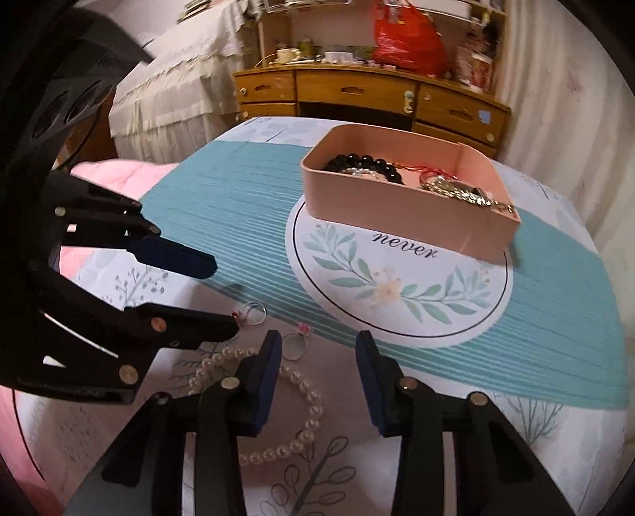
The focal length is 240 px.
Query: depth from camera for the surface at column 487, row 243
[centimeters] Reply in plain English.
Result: I'd say 15.7cm.
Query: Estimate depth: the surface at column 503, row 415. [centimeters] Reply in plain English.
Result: 5.3cm.
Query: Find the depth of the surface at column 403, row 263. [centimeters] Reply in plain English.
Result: That's 17.1cm.
